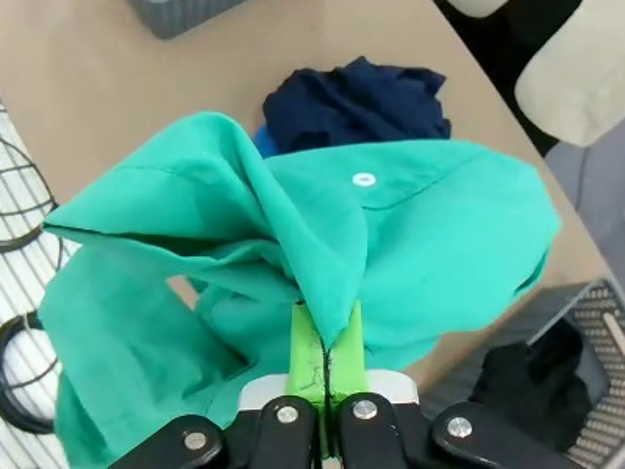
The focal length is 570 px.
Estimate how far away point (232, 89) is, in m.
0.718
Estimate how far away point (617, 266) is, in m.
1.899
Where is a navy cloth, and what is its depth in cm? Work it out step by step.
Pixel: (361, 103)
Edge pixels: (265, 110), (434, 95)
Size in pixels = √((434 − 265)² + (110 − 95)²) = 170 px
Actual size ≈ 20.4 cm
Depth = focal length × actual size / size in pixels = 570 × 20.4 / 170 = 68.4 cm
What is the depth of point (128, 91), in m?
0.683
